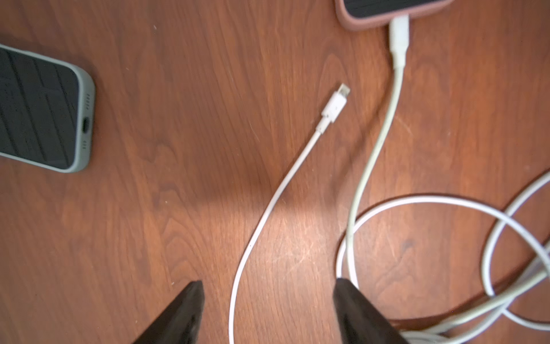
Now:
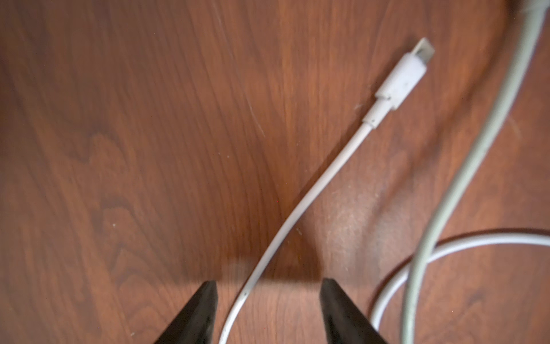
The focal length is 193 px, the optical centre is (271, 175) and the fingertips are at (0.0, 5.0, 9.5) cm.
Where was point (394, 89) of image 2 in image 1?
[330, 111]
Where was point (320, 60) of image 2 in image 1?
[289, 97]
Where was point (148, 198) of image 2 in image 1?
[189, 183]
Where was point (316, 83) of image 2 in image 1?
[287, 110]
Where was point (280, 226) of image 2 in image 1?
[271, 197]
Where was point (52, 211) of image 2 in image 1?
[128, 195]
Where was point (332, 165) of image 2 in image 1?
[300, 156]
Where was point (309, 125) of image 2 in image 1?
[285, 134]
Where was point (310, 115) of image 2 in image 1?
[285, 128]
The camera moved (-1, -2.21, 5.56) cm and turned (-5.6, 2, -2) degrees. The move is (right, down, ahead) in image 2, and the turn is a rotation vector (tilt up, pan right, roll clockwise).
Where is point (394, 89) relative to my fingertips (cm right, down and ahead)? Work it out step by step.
Match in image 1: (330, 111)
Lens distortion: small
With the camera's turn undone = (330, 111) rotated by (5.6, -2, 2) degrees = (327, 92)
Disparity in x = 327 − 394 = -67 px
Pixels from centre = 327 − 271 = 56 px
Depth = (focal length × move right − pixels from centre × move ahead) / disparity = (193 × (-1) − 56 × 5.56) / (-67) = (-193 − 311.36) / (-67) = -504.36 / (-67) = 7.5 cm
Right of the camera ≈ 4.8 cm
Down from the camera ≈ -3.2 cm
From the fingertips = (right, down, depth) − fingertips = (4.8, -3.2, 7.5) − (0.0, 5.0, 9.5) = (4.8, -8.2, -2.0) cm
Would closing now pinch that exact spot? no
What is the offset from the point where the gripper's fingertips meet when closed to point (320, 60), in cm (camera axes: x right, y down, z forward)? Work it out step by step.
Match in image 1: (289, 97)
Lens distortion: small
With the camera's turn undone = (289, 97) rotated by (5.6, -2, 2) degrees = (286, 75)
Disparity in x = 286 − 320 = -34 px
Pixels from centre = 286 − 271 = 15 px
Depth = (focal length × move right − pixels from centre × move ahead) / disparity = (193 × (-1) − 15 × 5.56) / (-34) = (-193 − 83.4) / (-34) = -276.4 / (-34) = 8.1 cm
Right of the camera ≈ 2.1 cm
Down from the camera ≈ -4.6 cm
From the fingertips = (right, down, depth) − fingertips = (2.1, -4.6, 8.1) − (0.0, 5.0, 9.5) = (2.1, -9.6, -1.4) cm
Would closing now pinch that exact spot? no
